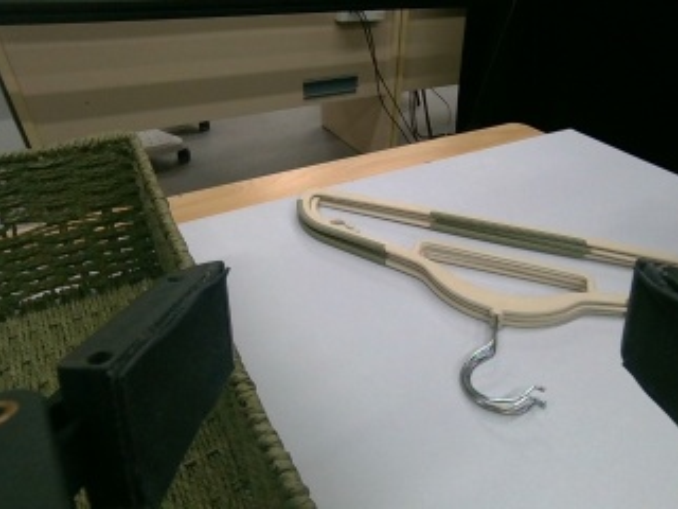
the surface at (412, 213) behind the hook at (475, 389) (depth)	0.162 metres
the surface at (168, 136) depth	1.895 metres
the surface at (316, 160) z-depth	1.975 metres
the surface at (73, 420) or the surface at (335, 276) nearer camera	the surface at (73, 420)
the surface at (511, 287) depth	0.384 metres
